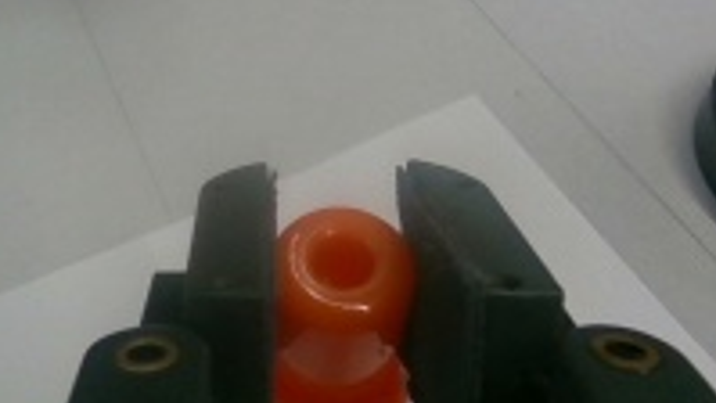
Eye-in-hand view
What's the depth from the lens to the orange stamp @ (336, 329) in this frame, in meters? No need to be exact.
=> Roughly 0.08 meters.
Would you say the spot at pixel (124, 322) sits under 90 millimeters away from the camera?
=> No.
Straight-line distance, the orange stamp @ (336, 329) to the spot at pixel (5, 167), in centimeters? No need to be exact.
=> Roughly 11 centimeters.
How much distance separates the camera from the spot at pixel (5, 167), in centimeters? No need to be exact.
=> Roughly 16 centimeters.
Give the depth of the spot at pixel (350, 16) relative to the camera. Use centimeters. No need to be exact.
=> Roughly 20 centimeters.
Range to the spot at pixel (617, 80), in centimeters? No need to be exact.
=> Roughly 19 centimeters.
